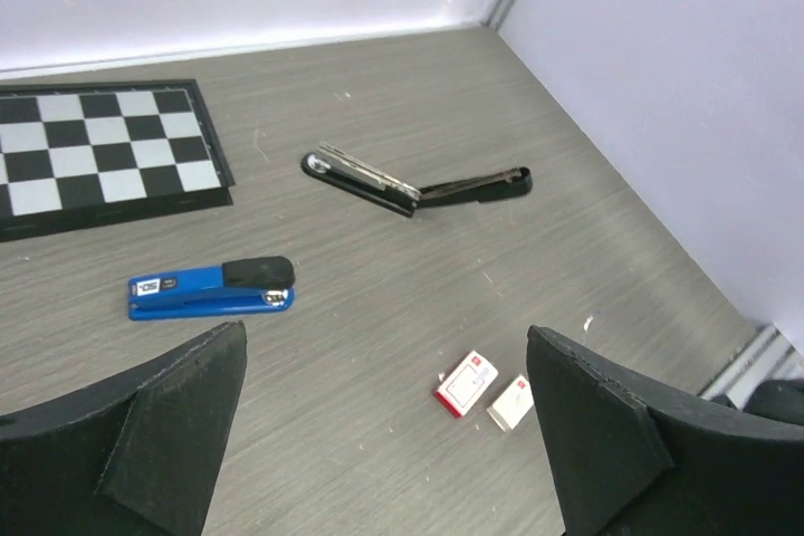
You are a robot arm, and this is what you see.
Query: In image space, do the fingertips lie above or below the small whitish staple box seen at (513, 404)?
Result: Above
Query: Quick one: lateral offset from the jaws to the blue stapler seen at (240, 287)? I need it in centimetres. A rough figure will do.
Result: Left: 14 cm
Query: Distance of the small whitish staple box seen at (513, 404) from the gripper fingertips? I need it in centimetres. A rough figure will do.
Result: 40 cm
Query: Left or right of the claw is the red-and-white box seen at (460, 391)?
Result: Right
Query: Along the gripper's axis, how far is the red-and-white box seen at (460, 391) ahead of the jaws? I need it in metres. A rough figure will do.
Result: 0.14 m
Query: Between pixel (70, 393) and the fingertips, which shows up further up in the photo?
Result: The fingertips
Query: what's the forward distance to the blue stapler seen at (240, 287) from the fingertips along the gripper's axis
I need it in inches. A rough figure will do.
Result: 7 in
